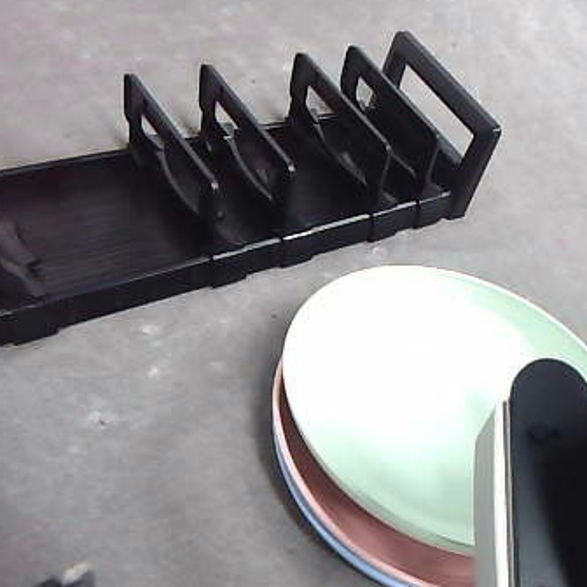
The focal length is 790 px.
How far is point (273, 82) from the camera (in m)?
0.64
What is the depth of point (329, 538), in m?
0.39
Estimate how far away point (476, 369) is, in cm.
47.5
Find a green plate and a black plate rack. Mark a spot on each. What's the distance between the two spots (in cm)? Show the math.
Green plate: at (416, 395), depth ≈ 45.0 cm
Black plate rack: at (86, 236), depth ≈ 48.2 cm
Offset in the image plane ≈ 22.1 cm
Depth offset = 48.2 − 45.0 = 3.2 cm
Distance = √(offset in the image plane² + depth offset²) = √(22.1² + 3.2²) = 22.3 cm
